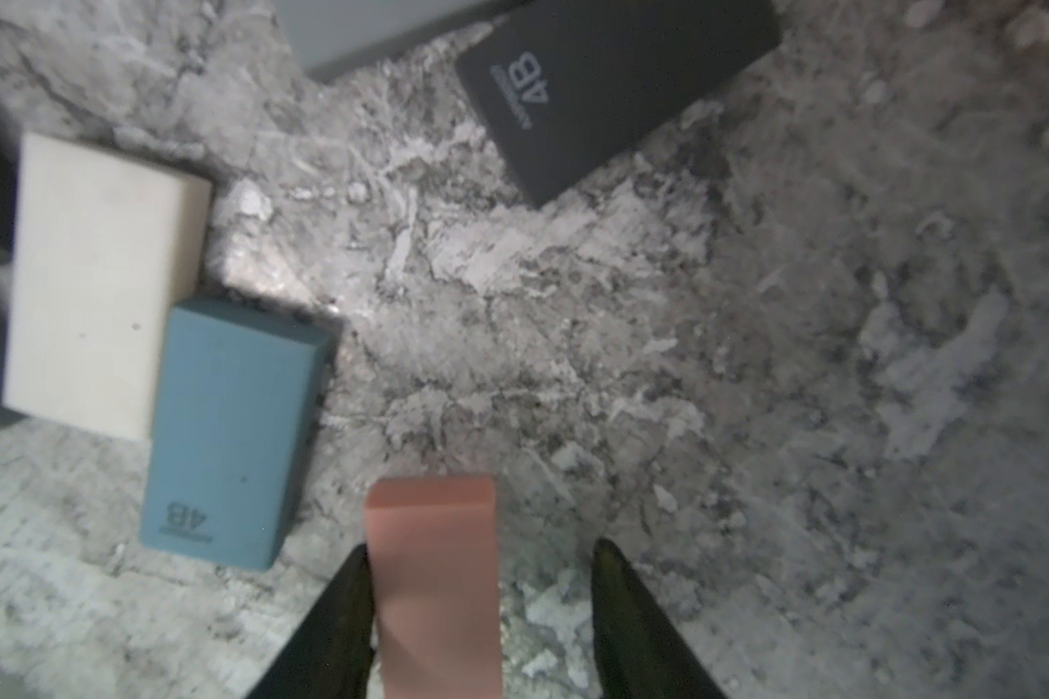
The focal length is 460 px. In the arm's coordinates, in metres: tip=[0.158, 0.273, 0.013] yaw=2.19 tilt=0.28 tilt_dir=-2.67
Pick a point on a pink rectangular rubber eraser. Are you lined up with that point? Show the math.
Pink rectangular rubber eraser: pixel (428, 518)
Where the gripper would land: (490, 574)
Error right in the image ≈ -0.012 m
Error up in the image ≈ 0.016 m
Image right, in the arm's axes = (cos(yaw), sin(yaw)) = (cos(2.19), sin(2.19)) = (-0.580, 0.814)
Image up, in the arm's axes = (-sin(yaw), cos(yaw)) = (-0.814, -0.580)
Move = error right × image right + error up × image up = -0.012 × (-0.580, 0.814) + 0.016 × (-0.814, -0.580) = (-0.006, -0.019) m
New position = tip + move = (0.158, 0.273) + (-0.006, -0.019) = (0.152, 0.254) m
Distance to move = √((-0.006)² + (-0.019)²) = 0.01992 m
Lined up (within 0.02 m)? 0.01992 < 0.02, so yes
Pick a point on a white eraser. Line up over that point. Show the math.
White eraser: pixel (107, 214)
Where the gripper would land: (490, 574)
Error right in the image ≈ -0.063 m
Error up in the image ≈ 0.068 m
Image right, in the arm's axes = (cos(yaw), sin(yaw)) = (cos(2.19), sin(2.19)) = (-0.580, 0.814)
Image up, in the arm's axes = (-sin(yaw), cos(yaw)) = (-0.814, -0.580)
Move = error right × image right + error up × image up = -0.063 × (-0.580, 0.814) + 0.068 × (-0.814, -0.580) = (-0.019, -0.091) m
New position = tip + move = (0.158, 0.273) + (-0.019, -0.091) = (0.139, 0.182) m
Distance to move = √((-0.019)² + (-0.091)²) = 0.093 m
Lined up before moving (within 0.02 m)? 0.093 ≥ 0.02, so no
